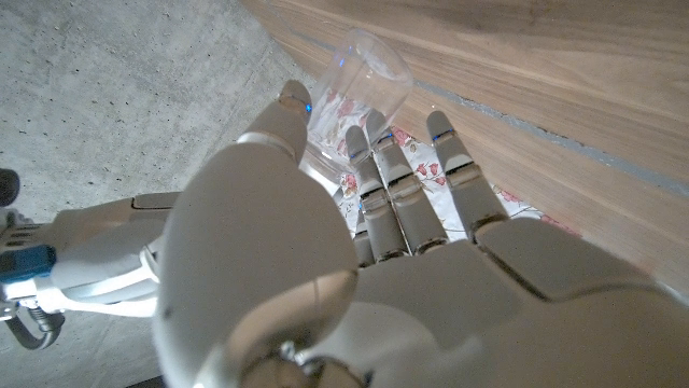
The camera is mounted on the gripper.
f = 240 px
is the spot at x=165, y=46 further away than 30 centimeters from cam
Yep

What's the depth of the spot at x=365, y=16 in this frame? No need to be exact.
27 centimeters

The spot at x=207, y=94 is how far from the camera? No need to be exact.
69 centimeters

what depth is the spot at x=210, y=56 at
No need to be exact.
64 centimeters

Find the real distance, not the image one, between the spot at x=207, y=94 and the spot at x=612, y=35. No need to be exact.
79 centimeters

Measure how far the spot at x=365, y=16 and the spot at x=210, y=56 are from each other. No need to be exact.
55 centimeters

